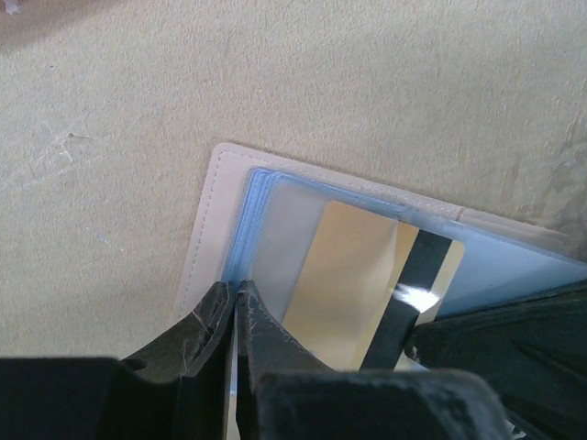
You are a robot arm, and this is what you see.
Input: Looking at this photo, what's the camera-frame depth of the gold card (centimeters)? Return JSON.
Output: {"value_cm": 15.4}
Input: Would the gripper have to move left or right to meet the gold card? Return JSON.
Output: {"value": "right"}
